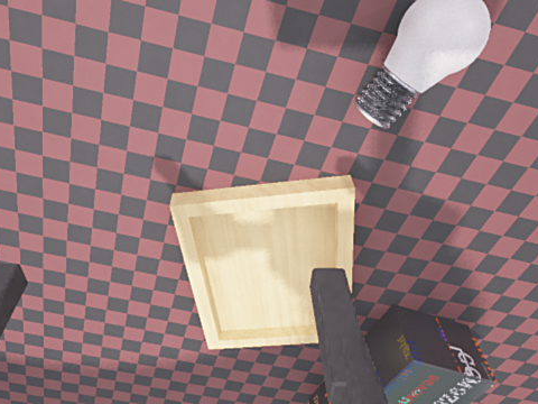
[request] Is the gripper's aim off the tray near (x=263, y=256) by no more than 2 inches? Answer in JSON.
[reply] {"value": false}
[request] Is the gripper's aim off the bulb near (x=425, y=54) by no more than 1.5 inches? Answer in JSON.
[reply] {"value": false}
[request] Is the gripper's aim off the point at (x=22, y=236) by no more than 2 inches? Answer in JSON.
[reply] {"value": false}
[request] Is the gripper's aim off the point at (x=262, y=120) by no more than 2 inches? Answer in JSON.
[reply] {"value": true}
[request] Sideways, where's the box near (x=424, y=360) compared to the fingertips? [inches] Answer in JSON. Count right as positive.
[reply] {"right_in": 4.5}
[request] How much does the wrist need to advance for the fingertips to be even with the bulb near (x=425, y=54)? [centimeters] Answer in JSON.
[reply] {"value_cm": 7.0}
